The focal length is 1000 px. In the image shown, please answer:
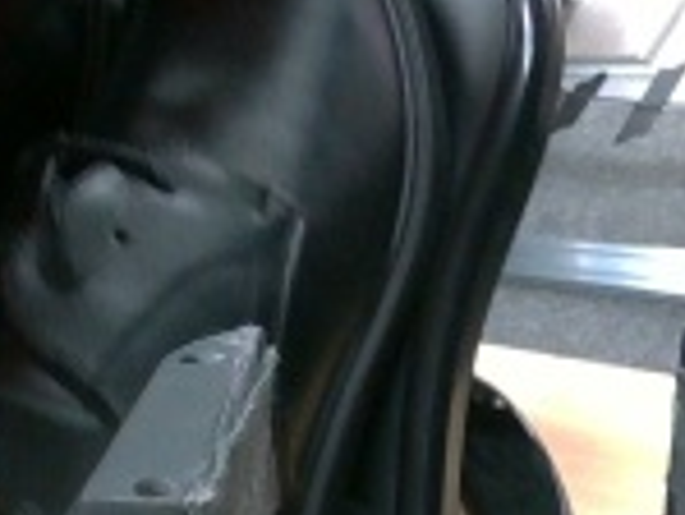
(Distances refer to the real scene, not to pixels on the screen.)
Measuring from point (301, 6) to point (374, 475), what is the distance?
0.132 metres

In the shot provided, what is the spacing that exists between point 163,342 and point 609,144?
4.930ft

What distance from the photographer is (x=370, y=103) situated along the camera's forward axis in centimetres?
28.1

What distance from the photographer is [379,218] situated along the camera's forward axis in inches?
10.80

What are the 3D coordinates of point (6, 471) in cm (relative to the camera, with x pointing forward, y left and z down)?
(22.7, 7.6, 4.9)

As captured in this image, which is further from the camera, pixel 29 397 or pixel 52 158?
pixel 52 158

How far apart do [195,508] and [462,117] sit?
234 millimetres

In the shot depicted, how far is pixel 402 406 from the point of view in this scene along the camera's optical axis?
10.84 inches

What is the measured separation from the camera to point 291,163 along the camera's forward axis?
0.268 meters

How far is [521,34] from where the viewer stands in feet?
0.965

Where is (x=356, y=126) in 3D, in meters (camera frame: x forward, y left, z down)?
(0.277, -0.004, -0.035)

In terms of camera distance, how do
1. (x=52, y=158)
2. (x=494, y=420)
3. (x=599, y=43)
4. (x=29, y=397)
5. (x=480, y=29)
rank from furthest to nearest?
(x=599, y=43) > (x=494, y=420) > (x=480, y=29) > (x=52, y=158) > (x=29, y=397)

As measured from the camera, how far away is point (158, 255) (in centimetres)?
24.0

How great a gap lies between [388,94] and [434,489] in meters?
0.110

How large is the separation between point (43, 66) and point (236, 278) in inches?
6.11

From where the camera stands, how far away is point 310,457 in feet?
0.842

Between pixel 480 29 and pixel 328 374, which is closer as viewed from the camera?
pixel 328 374

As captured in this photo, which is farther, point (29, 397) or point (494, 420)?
point (494, 420)

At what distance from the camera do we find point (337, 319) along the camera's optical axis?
10.39 inches

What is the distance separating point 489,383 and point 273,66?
0.242m

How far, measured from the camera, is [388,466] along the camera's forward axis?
0.894 feet

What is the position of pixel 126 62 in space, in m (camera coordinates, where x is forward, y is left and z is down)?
(0.302, 0.063, -0.056)

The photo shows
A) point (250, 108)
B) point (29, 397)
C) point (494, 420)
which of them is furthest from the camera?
point (494, 420)
